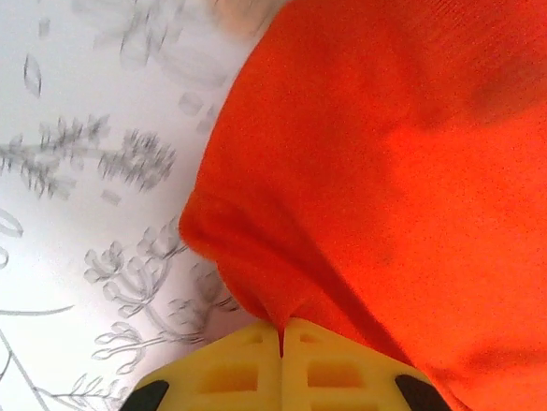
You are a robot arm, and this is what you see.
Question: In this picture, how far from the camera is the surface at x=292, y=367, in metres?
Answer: 0.068m from the camera.

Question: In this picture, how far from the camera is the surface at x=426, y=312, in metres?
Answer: 0.142m from the camera.

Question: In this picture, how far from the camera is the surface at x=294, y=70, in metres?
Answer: 0.122m from the camera.

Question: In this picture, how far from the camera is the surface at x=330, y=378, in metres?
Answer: 0.072m from the camera.

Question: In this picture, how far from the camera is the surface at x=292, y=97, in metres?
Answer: 0.123m from the camera.

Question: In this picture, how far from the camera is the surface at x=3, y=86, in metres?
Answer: 0.109m from the camera.

